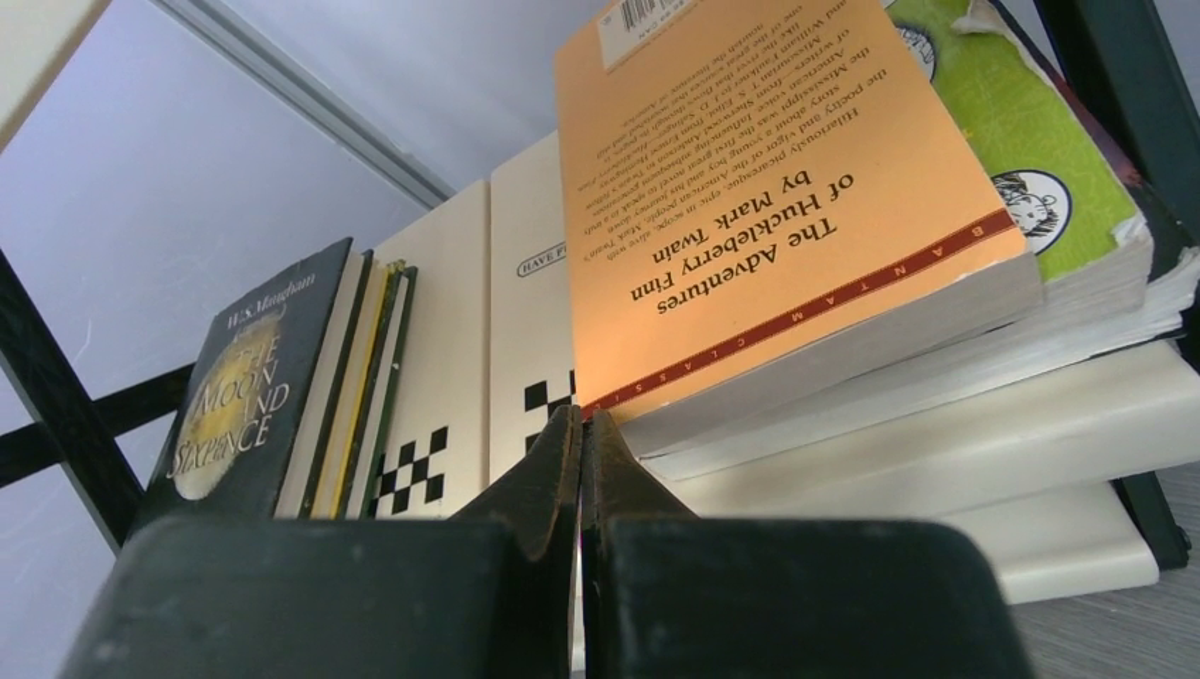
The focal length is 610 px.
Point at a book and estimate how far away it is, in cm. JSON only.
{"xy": [769, 272], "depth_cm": 14.5}
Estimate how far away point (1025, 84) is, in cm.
13.6
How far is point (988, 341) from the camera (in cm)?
14.1
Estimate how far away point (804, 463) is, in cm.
18.6
